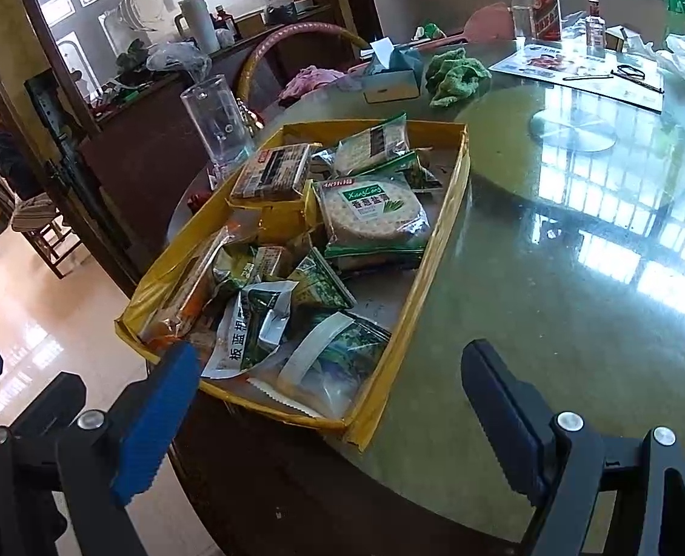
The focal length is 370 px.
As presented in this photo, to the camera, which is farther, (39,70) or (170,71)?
(170,71)

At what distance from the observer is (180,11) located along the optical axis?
111.0 centimetres

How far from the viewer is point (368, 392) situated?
0.18 m

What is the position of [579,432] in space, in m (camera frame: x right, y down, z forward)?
(0.055, 0.037, 0.069)

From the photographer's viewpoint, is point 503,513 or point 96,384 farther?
point 96,384

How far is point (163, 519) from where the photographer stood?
2.898 feet

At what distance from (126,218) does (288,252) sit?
1168 mm

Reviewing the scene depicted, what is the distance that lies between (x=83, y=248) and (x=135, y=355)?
132.2 cm

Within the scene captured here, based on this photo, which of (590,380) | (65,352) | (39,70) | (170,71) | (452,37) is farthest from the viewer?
(65,352)

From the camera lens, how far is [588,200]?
0.31m

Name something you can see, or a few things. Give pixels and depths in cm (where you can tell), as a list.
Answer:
- yellow tray (440, 233): 26.2 cm
- round cracker pack (371, 213): 27.5 cm
- clear glass jug (217, 127)
- round glass-topped table (607, 220)
- tissue box (389, 79): 49.8 cm

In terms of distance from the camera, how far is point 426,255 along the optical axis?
0.24 m

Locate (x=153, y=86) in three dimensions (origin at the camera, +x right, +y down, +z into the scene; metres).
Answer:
(-0.675, -0.674, 1.079)

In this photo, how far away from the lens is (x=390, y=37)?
1730 mm

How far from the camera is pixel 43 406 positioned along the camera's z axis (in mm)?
103

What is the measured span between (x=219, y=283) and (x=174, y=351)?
16.3 cm

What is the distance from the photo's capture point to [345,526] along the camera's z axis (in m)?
0.20

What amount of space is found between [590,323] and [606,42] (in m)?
0.77
